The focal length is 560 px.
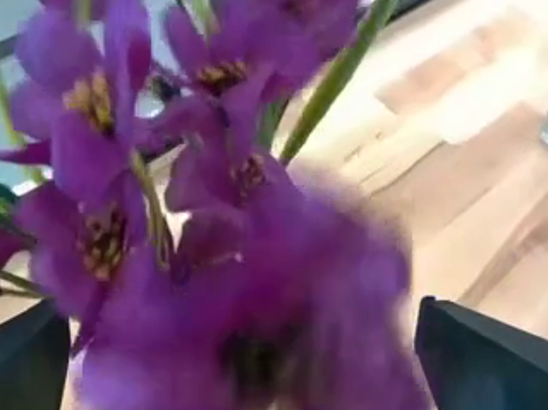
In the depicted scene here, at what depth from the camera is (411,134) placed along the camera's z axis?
0.501 meters

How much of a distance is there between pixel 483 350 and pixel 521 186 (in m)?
0.435

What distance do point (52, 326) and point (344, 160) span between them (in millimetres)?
399

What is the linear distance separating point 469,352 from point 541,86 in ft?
1.733

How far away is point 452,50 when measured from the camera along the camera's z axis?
1.858 feet

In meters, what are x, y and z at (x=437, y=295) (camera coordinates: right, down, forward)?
(0.116, 0.066, 0.420)

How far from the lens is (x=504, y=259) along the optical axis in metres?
0.447

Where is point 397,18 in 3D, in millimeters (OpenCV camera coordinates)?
(119, -186, 580)

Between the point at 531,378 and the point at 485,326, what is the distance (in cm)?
1.5

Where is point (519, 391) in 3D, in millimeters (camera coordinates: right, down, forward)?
(34, 27, 83)

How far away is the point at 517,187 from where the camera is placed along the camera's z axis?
487 millimetres

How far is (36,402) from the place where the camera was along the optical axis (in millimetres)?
83

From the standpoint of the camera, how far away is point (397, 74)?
21.17 inches

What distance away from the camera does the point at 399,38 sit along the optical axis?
0.564 metres

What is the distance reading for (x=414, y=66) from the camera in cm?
54.8

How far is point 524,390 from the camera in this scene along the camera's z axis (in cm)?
8.2

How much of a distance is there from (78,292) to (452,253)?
38.4 cm
